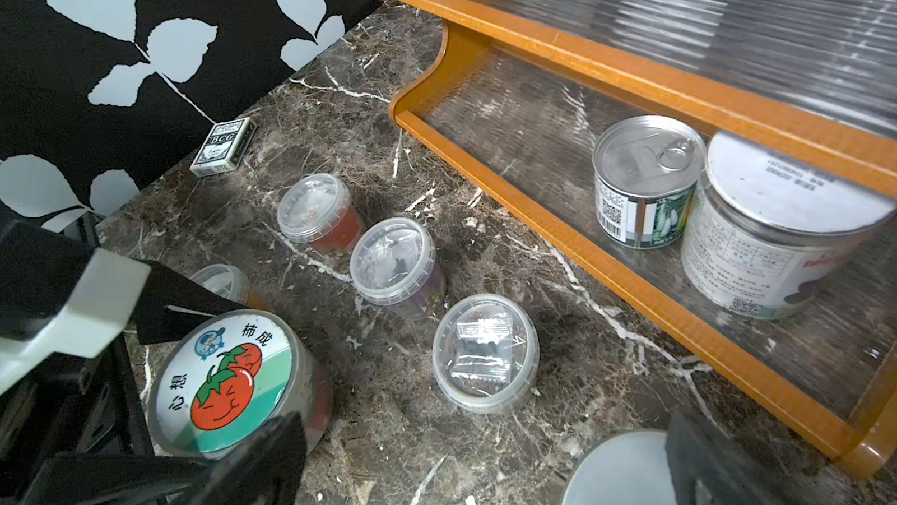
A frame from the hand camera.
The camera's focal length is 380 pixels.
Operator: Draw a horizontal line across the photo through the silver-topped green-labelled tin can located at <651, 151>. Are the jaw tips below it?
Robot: yes
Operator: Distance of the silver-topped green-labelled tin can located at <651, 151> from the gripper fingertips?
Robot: around 235 millimetres
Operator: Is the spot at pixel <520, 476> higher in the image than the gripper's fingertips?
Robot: no
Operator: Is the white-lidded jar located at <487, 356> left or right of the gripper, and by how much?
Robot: right 3 millimetres
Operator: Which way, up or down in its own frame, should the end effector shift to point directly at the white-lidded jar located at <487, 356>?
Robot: down
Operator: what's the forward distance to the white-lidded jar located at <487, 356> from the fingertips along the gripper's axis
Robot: around 116 millimetres
